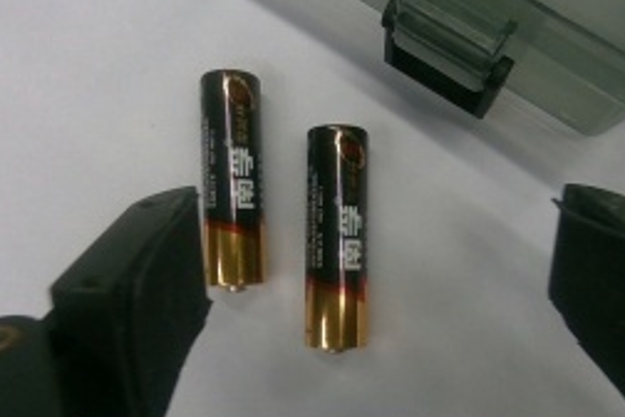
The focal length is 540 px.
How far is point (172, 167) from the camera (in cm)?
13.5
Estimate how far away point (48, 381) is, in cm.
6.1
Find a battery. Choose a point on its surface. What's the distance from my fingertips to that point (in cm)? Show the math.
Where the fingertips would meet: at (381, 274), depth ≈ 11.2 cm
Battery: at (338, 142), depth ≈ 11.7 cm
Ahead = object depth - fingertip depth = 11.7 - 11.2 = 0.5 cm
Right of the fingertips ≈ -0.9 cm
Down from the fingertips ≈ -2.8 cm
Total distance = √(ahead² + right² + down²) = √(0.5² + (-0.9)² + (-2.8)²) = 3.0 cm
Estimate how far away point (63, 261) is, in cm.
13.7
